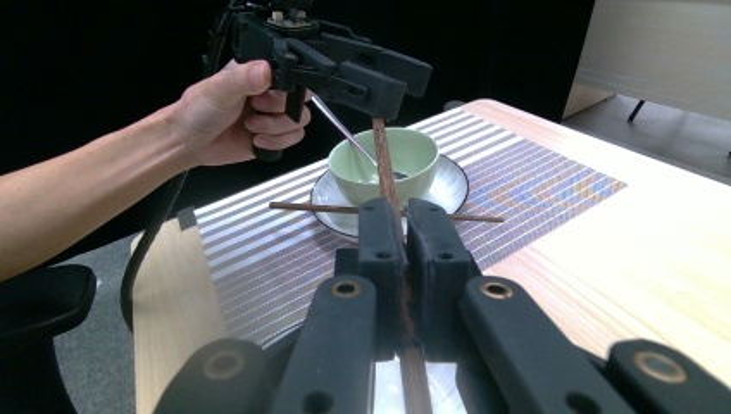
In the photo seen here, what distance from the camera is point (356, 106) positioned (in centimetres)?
22.8

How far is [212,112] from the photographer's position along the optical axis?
27.1 centimetres

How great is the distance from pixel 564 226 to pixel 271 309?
0.306 metres

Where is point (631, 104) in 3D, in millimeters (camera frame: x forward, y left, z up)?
(1920, -1382, 523)

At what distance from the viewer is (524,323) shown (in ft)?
0.197

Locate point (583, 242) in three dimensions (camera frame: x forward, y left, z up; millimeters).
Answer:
(365, -215, -36)

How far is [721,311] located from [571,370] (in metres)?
0.351

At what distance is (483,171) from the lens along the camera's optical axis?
1.586ft

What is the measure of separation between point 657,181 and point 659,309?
19.2 cm

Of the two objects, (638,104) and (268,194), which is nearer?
(268,194)

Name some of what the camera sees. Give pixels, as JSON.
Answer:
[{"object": "green bowl", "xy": [418, 168]}]

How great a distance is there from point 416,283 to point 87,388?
4.534ft

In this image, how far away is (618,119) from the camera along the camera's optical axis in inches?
71.70

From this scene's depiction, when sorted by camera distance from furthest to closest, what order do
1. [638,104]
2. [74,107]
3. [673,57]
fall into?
[638,104], [673,57], [74,107]

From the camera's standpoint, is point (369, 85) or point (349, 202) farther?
point (349, 202)

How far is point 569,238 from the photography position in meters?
0.372

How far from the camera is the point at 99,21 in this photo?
93.1cm

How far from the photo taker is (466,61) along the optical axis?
1690 mm
